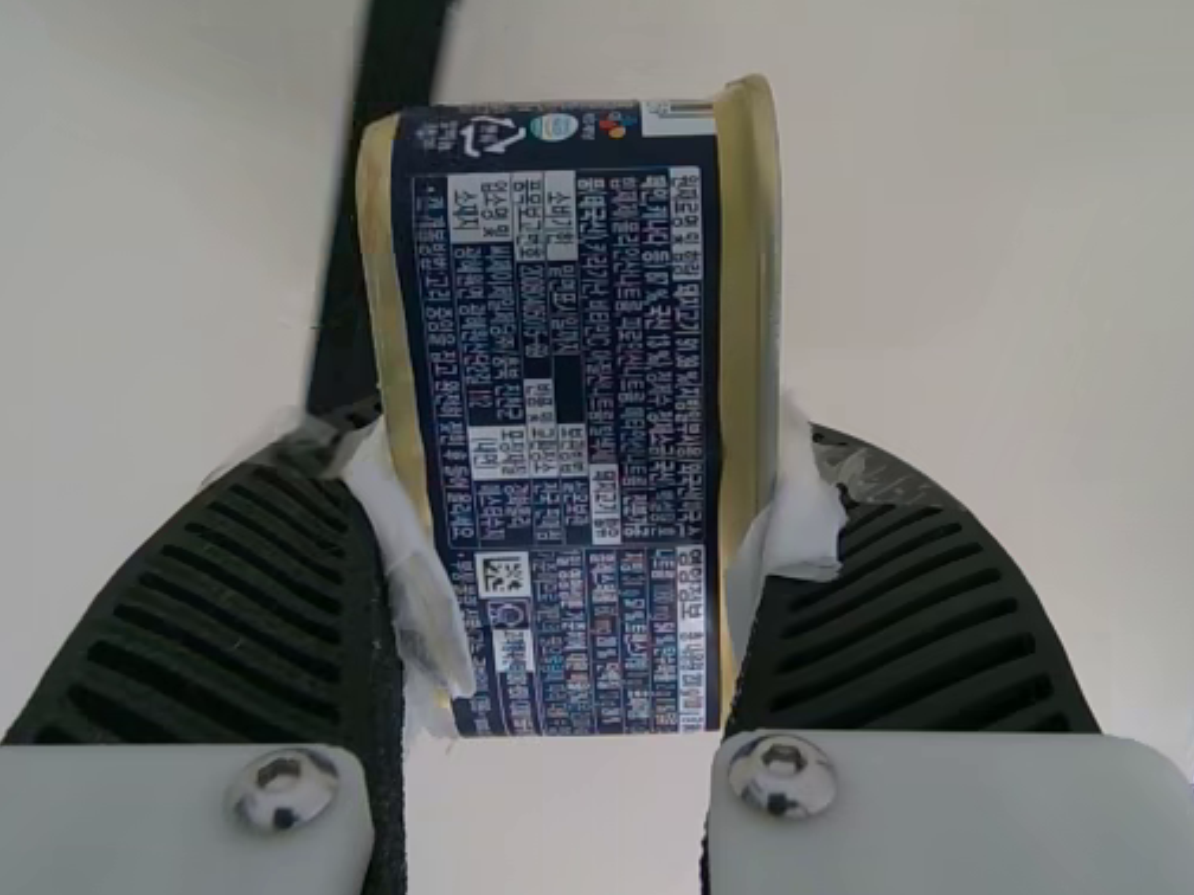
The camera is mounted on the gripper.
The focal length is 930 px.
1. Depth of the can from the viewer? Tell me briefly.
About 0.102 m.
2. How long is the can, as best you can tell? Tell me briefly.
Best guess, 0.078 m.
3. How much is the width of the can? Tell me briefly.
It measures about 0.044 m.
